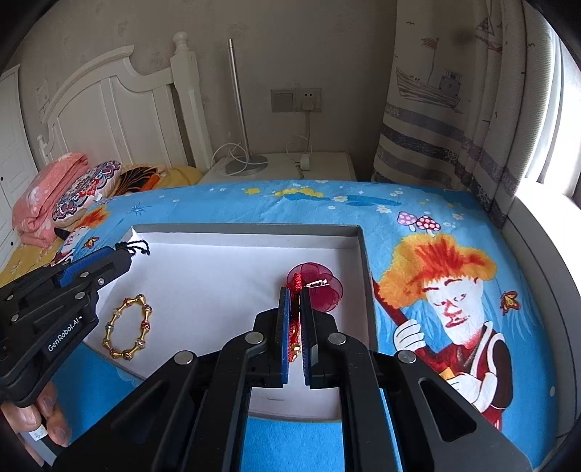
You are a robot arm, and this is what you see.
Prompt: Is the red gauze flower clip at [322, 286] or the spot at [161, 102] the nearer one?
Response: The red gauze flower clip at [322, 286]

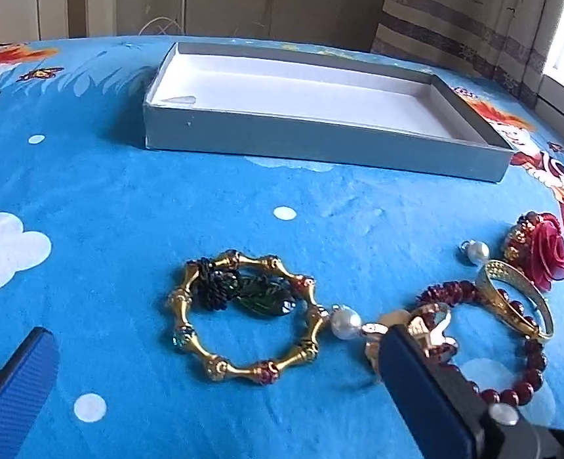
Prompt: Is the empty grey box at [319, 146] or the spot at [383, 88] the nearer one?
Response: The empty grey box at [319, 146]

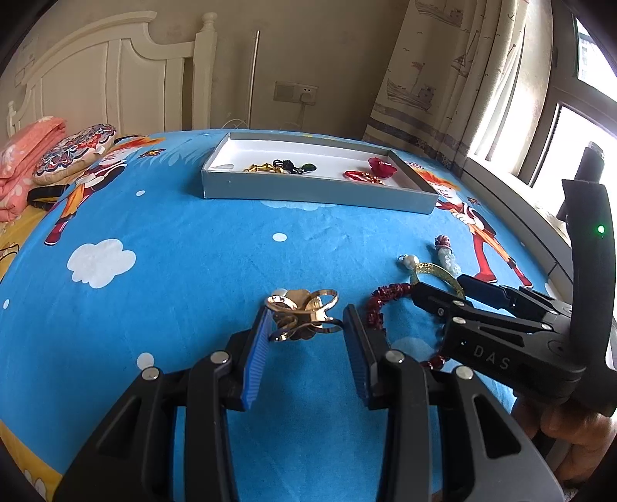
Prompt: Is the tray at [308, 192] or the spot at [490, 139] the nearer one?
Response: The tray at [308, 192]

